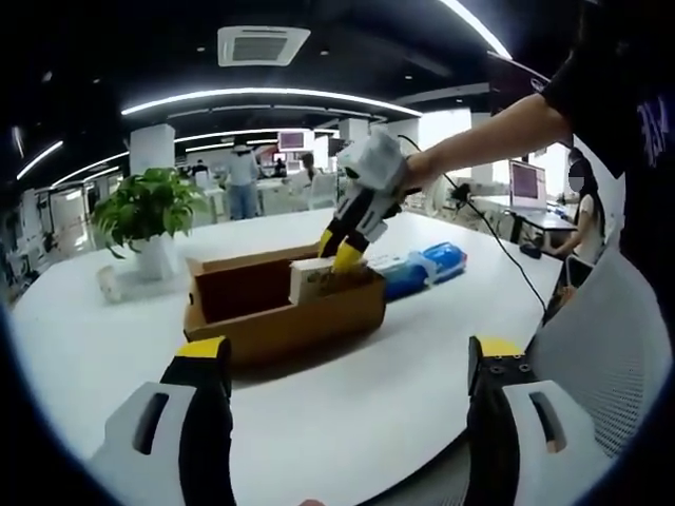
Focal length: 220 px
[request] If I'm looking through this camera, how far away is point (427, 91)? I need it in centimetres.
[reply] 405.8 cm.
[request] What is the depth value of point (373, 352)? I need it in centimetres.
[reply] 29.8 cm.
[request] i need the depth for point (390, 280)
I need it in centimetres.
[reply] 42.1 cm.
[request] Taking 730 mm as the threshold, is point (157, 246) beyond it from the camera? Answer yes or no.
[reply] No.
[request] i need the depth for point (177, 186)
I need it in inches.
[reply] 18.8 in.
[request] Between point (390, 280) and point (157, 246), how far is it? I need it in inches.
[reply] 23.2 in.
